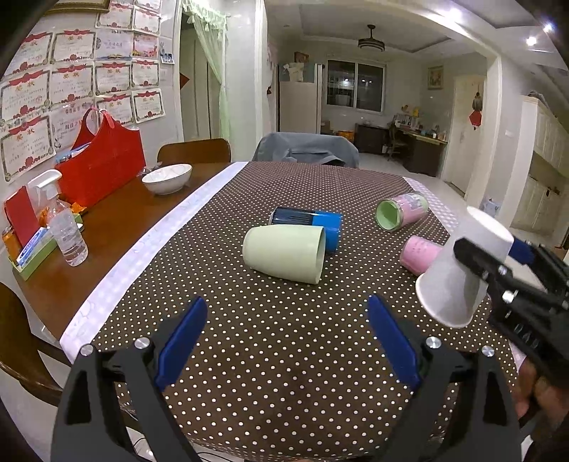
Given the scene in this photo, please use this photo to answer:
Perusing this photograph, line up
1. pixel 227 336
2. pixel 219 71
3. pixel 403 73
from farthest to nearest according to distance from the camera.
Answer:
pixel 403 73 > pixel 219 71 > pixel 227 336

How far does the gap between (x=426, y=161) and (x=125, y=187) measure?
4281 mm

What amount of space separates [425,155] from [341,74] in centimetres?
257.7

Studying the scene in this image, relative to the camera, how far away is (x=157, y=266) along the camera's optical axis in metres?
0.32

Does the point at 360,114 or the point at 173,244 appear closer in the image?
the point at 173,244

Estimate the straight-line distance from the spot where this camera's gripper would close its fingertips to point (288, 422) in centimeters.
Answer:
13.5

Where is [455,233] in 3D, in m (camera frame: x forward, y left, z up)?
(0.139, -0.138, 0.004)

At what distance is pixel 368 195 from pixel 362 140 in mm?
4402

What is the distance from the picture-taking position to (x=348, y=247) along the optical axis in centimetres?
37.6

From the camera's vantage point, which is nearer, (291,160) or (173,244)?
(173,244)

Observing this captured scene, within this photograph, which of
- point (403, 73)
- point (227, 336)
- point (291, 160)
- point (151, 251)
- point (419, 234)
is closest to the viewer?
point (227, 336)

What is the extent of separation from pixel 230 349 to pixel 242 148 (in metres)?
2.43

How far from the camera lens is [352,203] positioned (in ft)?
1.72

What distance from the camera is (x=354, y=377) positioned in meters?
0.19

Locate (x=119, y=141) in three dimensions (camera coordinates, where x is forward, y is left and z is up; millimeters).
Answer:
(624, 669, 388)

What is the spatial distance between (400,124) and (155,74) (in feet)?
15.39

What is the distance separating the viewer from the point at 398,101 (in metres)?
3.81

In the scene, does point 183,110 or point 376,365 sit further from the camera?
point 183,110

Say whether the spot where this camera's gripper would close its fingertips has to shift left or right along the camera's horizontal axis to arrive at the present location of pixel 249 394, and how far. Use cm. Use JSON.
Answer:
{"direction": "left", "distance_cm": 3.5}

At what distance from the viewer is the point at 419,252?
0.941 ft

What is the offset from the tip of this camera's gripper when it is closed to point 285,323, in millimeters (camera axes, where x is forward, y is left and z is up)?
(118, 0, -67)

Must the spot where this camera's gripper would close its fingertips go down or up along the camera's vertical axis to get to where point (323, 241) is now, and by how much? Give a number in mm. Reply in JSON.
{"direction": "up", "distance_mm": 30}

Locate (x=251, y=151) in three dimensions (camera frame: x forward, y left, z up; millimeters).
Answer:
(2337, 389, 991)

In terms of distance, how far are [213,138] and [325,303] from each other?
2.40 meters

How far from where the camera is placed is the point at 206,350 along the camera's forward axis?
0.694ft

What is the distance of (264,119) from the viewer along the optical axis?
225.6 cm

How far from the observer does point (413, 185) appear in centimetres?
68.3
